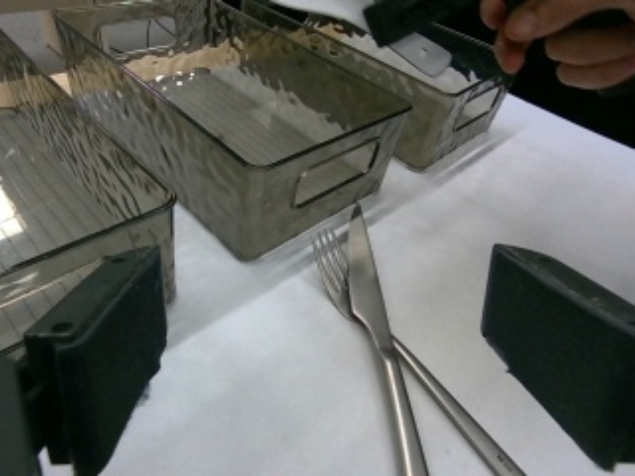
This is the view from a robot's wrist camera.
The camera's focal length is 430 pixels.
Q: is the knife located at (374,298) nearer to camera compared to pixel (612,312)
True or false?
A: false
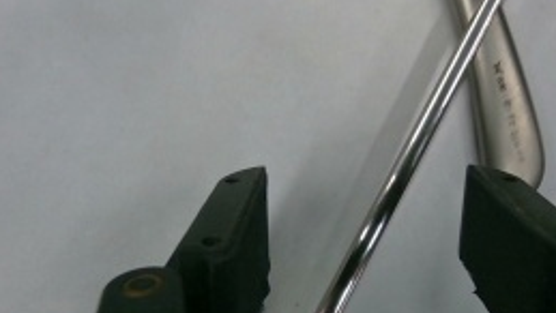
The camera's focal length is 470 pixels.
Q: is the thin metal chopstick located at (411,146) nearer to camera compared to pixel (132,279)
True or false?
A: false
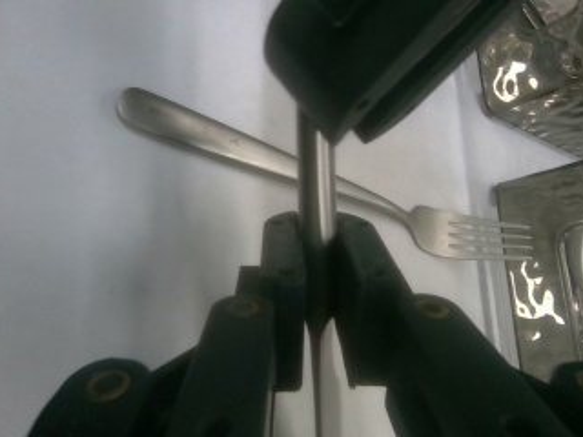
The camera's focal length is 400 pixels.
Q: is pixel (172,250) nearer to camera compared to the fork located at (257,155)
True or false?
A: true
